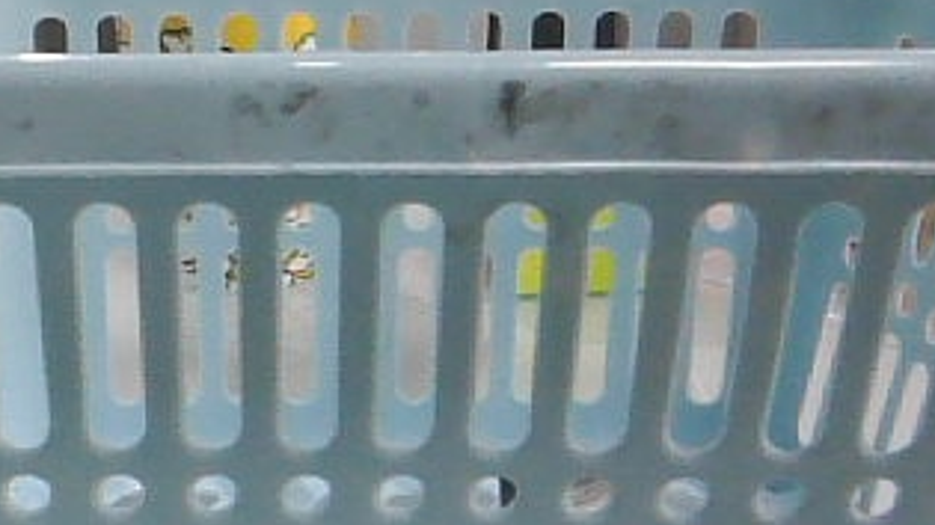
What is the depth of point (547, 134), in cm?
24.2
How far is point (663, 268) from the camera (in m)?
0.27
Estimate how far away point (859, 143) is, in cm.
24.3
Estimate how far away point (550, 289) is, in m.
0.27
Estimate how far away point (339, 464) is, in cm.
29.3
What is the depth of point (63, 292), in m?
0.28
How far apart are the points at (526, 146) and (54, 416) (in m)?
0.11
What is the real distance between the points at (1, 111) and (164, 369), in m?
0.07
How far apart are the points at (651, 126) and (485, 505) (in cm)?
9.0
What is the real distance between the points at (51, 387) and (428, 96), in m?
0.10
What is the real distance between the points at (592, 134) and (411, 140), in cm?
3.0
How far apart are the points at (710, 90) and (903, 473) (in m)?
0.10
